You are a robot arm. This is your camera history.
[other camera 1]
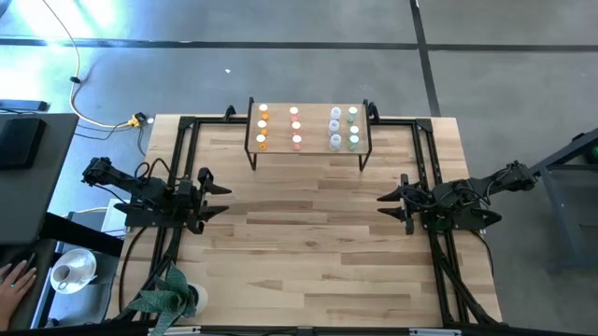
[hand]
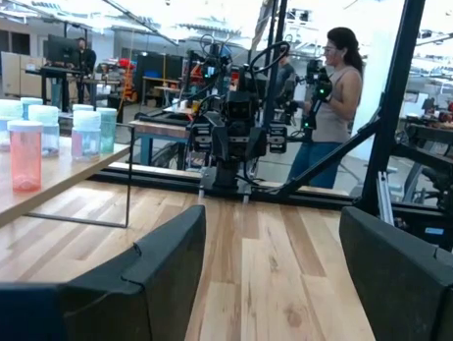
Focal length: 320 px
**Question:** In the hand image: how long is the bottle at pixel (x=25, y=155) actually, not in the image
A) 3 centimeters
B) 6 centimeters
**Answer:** B) 6 centimeters

